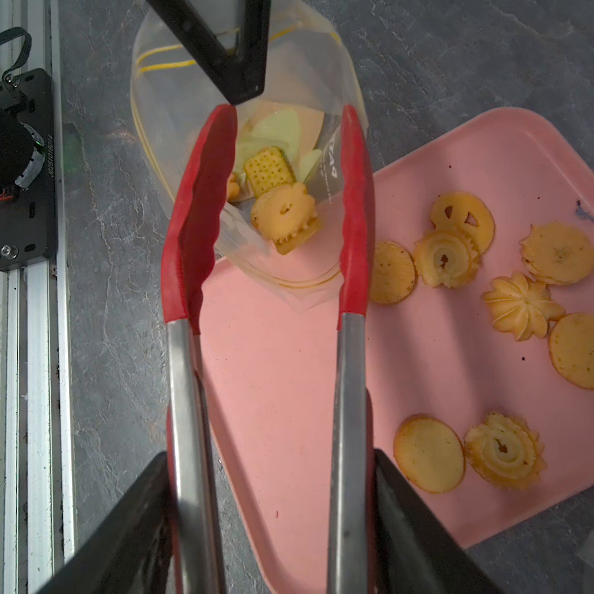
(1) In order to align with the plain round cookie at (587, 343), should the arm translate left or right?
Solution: Pretty sure it's right.
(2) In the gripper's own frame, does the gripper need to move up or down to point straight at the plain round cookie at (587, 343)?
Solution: For pointing at the plain round cookie at (587, 343), the required vertical shift in the gripper's frame is down.
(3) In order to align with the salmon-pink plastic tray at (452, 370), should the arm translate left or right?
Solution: Pretty sure it's right.
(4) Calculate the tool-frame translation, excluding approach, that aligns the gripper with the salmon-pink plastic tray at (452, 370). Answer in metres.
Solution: Move the gripper 0.119 metres right and 0.057 metres down.
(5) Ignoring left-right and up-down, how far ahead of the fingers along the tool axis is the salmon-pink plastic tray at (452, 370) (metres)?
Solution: 0.114 metres more.
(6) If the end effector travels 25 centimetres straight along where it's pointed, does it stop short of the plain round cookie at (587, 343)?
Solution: Nope.
